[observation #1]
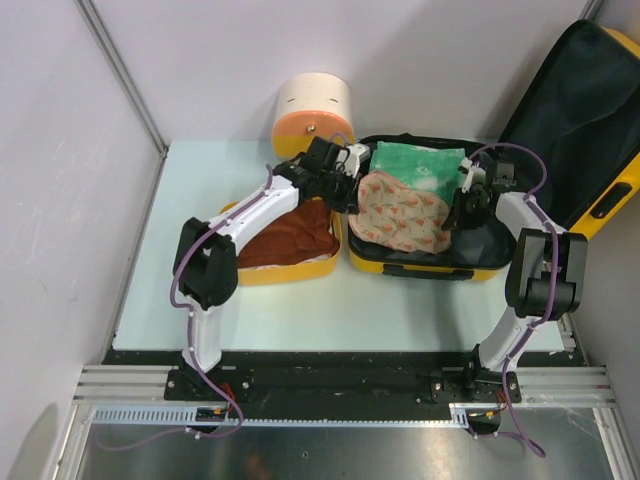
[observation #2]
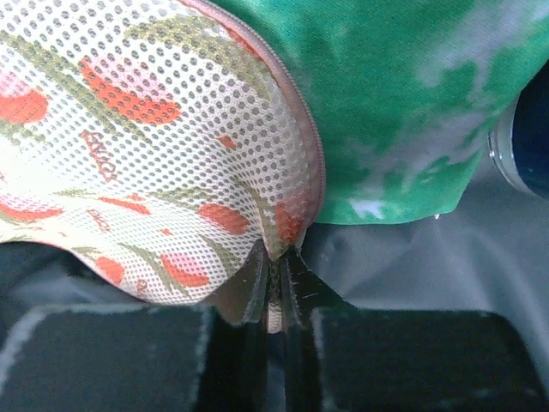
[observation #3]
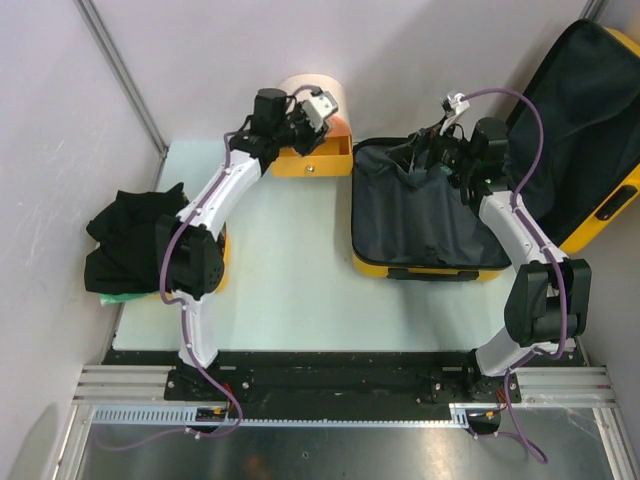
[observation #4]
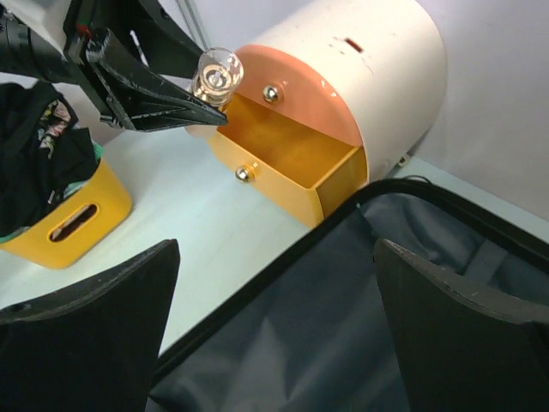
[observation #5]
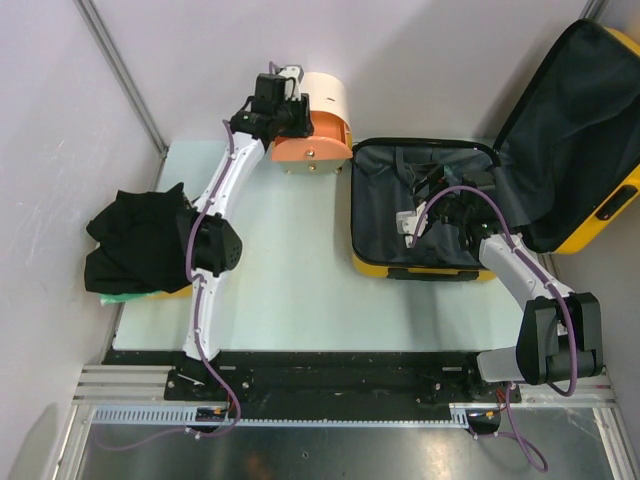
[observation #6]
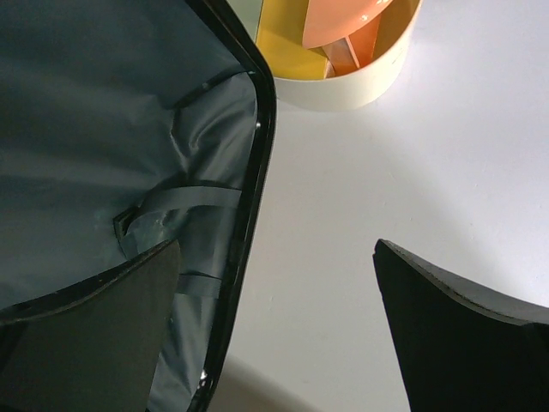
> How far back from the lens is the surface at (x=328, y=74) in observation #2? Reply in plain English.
Roughly 0.110m.
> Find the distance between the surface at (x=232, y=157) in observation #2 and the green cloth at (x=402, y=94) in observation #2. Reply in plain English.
Roughly 0.062m.
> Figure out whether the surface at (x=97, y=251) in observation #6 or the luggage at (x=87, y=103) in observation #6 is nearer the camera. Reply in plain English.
The luggage at (x=87, y=103) in observation #6 sits closer.
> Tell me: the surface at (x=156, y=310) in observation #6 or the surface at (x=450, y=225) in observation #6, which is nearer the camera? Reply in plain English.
Should be the surface at (x=156, y=310) in observation #6.
